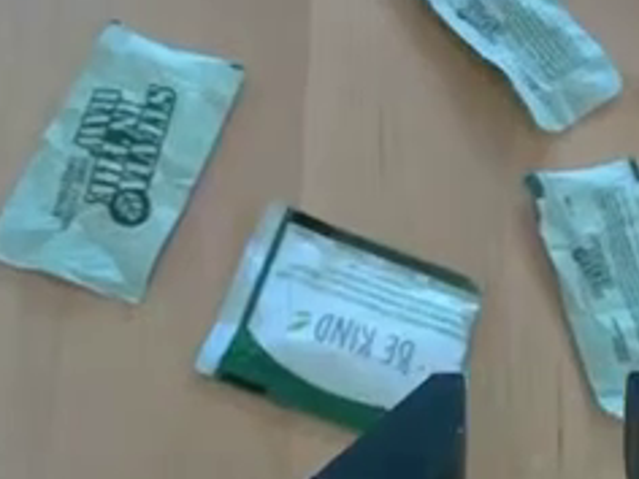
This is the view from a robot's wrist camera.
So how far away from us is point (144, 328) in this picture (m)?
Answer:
0.185 meters.
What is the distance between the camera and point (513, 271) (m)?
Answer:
0.198 meters.
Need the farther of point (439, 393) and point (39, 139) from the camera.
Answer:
Point (39, 139).
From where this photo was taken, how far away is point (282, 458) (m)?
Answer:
0.178 meters.
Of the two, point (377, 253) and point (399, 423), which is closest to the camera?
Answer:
Point (399, 423).
